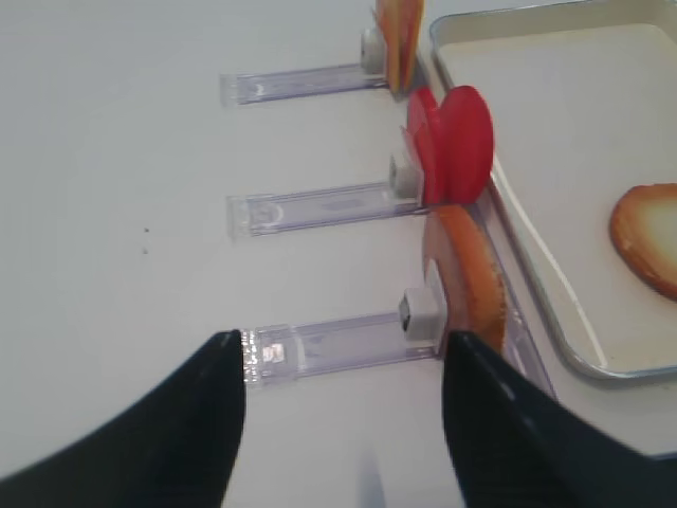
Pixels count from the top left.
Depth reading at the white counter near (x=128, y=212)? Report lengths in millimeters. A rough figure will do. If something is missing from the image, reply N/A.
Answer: 407 mm.
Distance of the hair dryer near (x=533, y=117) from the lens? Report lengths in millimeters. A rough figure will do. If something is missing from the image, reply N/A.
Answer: N/A
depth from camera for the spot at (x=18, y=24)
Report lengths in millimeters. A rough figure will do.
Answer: 566 mm.
